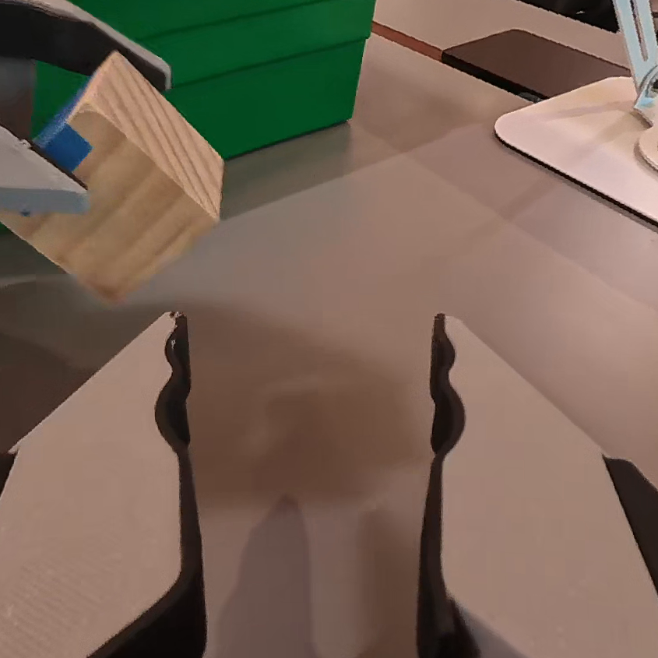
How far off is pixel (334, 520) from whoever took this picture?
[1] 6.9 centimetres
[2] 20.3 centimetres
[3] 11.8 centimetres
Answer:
[2]
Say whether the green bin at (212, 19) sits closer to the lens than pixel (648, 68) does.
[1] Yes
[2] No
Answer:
[1]
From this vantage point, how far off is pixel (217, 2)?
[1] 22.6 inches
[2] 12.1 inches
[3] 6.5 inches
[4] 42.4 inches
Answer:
[2]
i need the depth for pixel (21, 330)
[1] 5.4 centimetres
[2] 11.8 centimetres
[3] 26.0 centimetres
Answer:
[3]
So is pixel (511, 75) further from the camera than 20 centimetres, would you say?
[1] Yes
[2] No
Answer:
[1]
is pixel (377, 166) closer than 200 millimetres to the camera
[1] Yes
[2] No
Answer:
[2]
